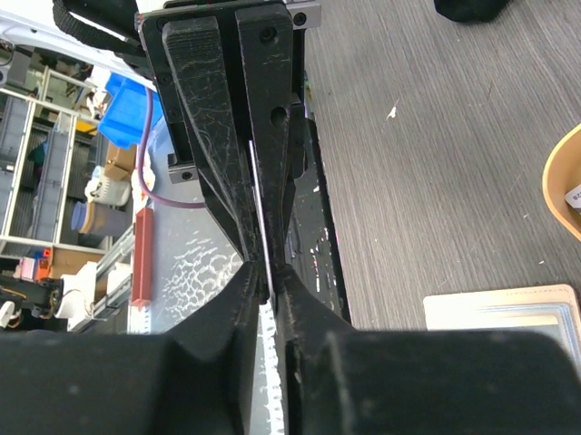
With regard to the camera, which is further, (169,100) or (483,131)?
(483,131)

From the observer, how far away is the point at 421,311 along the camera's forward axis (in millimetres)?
330

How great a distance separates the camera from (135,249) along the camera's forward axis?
789 mm

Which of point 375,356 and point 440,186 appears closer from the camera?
point 375,356

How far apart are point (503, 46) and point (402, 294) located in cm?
22.1

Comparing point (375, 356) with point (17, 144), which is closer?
point (375, 356)

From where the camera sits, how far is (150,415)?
0.036 meters

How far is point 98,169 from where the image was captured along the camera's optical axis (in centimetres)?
332.6

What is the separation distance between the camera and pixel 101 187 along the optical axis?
10.810ft

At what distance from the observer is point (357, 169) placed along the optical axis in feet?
1.378

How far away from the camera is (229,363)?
0.219 ft

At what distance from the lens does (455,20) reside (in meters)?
0.349

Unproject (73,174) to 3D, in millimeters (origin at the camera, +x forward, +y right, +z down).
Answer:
(3787, -2147, -428)

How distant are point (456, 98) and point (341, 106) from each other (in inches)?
5.58

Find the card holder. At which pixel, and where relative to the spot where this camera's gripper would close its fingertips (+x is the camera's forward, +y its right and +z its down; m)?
[520, 313], offset (0.121, 0.165, 0.045)

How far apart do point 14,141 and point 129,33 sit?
427.7 cm

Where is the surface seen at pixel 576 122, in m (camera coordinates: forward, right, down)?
(0.275, 0.195, -0.065)

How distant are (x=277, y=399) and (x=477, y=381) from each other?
44.0cm
